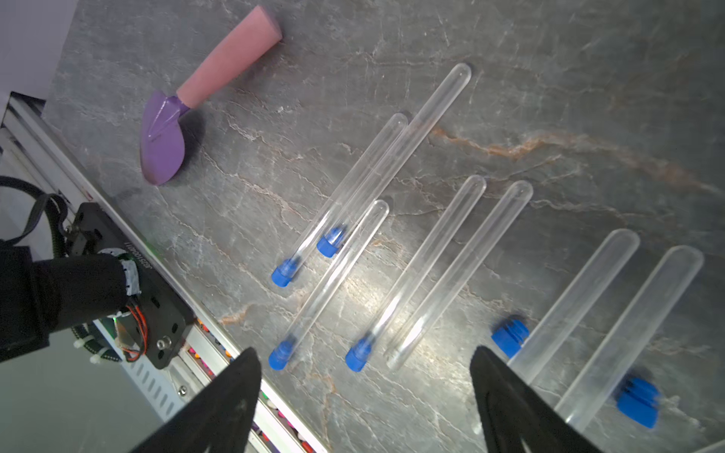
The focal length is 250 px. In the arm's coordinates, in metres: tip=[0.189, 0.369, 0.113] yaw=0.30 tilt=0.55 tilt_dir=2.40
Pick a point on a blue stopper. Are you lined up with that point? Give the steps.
Blue stopper: pixel (356, 357)
Spot straight below the gripper: (405, 293)
Gap right in the picture ≈ -0.034 m
Gap up in the picture ≈ -0.045 m
Picture right, in the arm's axes = (cos(yaw), sin(yaw)) = (cos(0.30), sin(0.30)) = (0.955, 0.296)
Picture up, in the arm's axes = (-sin(yaw), cos(yaw)) = (-0.296, 0.955)
Move = gap right * picture right + gap up * picture up = -0.034 * (0.955, 0.296) + (-0.045) * (-0.296, 0.955) = (-0.019, -0.053) m
Goal = tip + move = (0.189, 0.369) + (-0.019, -0.053) = (0.170, 0.316) m
Length of the move = sqrt((-0.019)^2 + (-0.053)^2) = 0.056 m
Lined up (within 0.02 m)? 0.056 >= 0.02, so no
